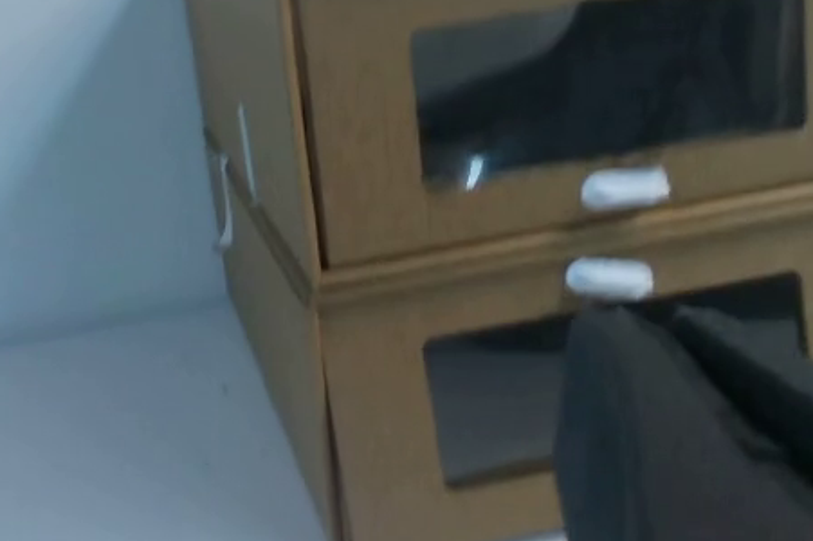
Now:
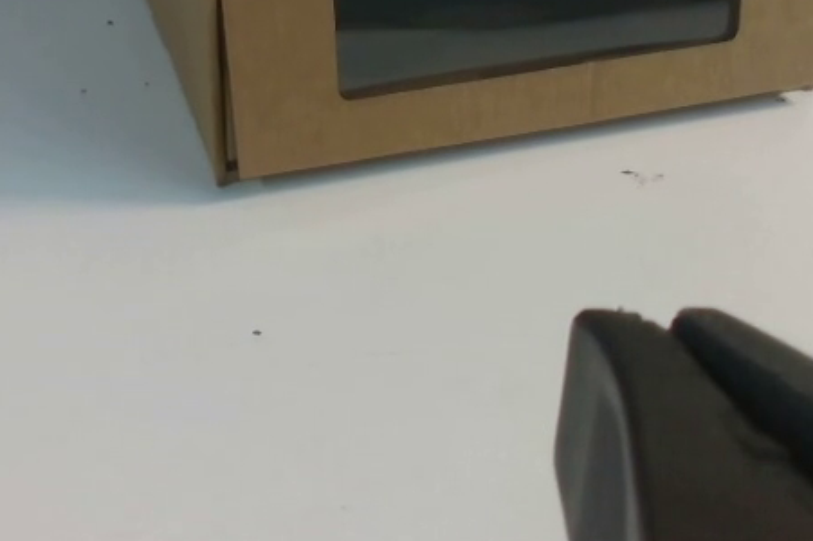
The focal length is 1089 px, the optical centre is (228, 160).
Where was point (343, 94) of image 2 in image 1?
[448, 484]
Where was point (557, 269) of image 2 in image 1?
out of view
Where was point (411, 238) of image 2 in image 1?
out of view
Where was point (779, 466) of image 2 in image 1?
on the gripper
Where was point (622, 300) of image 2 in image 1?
out of view
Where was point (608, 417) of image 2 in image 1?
on the gripper
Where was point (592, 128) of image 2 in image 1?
hidden
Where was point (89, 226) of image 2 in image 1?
out of view
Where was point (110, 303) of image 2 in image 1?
out of view
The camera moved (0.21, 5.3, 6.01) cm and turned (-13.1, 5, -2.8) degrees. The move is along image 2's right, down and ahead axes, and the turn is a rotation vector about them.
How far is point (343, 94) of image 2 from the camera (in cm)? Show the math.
Same point in image 1: (448, 484)
Lens distortion: small
Corrected for the turn = (448, 484) rotated by (13.1, -5, 2.8) degrees = (334, 231)
Parallax in y = 231 − 94 = 137 px
Pixels from centre = 231 − 160 = 71 px
Depth = (focal length × move down − pixels from centre × move ahead) ÷ parallax = (1089 × 5.3 − 71 × 6.01) ÷ 137 = (5771.7 − 426.71) ÷ 137 = 5344.99 ÷ 137 = 39.0 cm
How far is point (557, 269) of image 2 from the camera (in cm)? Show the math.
Same point in image 1: out of view, so can't triangulate
Estimated depth ≈ 35.9 cm
